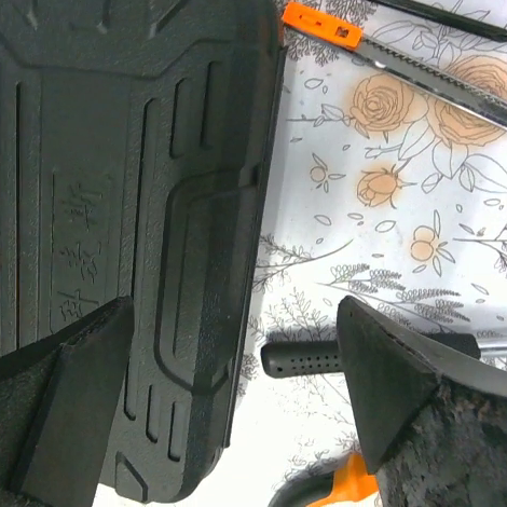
Prompt: To turn away from the black tool case at [115, 108], should the wrist camera pan left or right? Return JSON.
Response: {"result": "right"}

Prompt: Right or left: which direction should I push the black tool case at [115, 108] to widen its gap from the photo's centre line? Return JSON.
Response: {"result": "left"}

